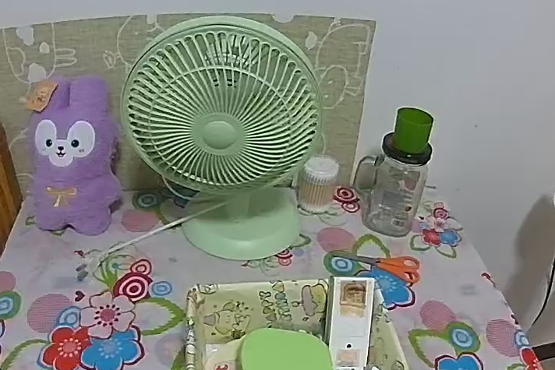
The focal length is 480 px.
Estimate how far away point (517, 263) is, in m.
0.952
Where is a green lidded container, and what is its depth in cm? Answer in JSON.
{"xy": [287, 362], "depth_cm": 43.8}
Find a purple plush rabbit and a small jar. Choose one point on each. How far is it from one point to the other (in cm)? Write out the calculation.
Purple plush rabbit: pixel (72, 154), depth: about 63.1 cm
Small jar: pixel (318, 185), depth: about 69.7 cm
Gap across the image: about 35.0 cm
Depth gap = 69.7 - 63.1 = 6.6 cm
Straight-line distance = sqrt(gap across the image^2 + depth gap^2) = sqrt(35.0^2 + 6.6^2) = 35.6 cm
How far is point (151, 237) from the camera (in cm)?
68.3
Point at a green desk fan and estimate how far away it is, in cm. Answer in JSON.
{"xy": [224, 131], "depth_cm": 47.8}
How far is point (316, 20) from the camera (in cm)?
62.0
